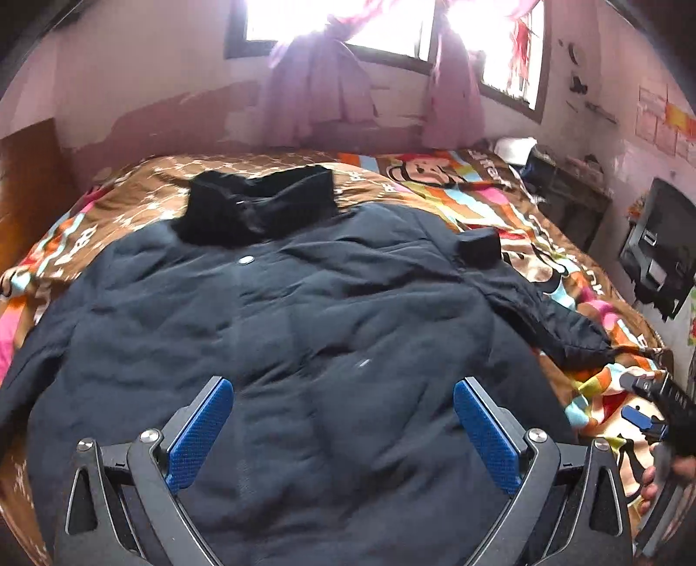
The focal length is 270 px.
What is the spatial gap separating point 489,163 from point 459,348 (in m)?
1.141

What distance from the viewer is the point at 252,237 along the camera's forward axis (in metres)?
0.349

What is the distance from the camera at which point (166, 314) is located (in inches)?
9.31

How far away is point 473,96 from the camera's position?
886 mm

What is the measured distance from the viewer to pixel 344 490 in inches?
5.60

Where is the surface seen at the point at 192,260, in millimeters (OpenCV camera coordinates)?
(-190, -54, 296)

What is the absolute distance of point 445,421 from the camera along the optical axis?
171 millimetres

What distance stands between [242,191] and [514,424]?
1.399 feet

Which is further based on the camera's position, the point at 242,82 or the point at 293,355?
the point at 242,82

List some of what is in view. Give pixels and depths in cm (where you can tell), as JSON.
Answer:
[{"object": "wooden headboard", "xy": [26, 174]}, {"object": "dark television", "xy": [661, 253]}, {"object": "large dark navy jacket", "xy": [305, 331], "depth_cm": 23.9}, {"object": "colourful patchwork bedspread", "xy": [479, 200], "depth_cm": 79.6}]

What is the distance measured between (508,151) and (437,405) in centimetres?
144.5

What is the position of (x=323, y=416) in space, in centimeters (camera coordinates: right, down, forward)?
(-1.4, 8.1, 18.0)

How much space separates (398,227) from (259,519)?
0.342 m

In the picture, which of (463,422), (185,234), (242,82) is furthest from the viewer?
(242,82)

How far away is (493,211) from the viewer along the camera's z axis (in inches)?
29.05

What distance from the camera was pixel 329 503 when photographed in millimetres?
139

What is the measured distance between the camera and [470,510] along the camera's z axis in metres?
0.113

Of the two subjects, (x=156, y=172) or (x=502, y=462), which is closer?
(x=502, y=462)
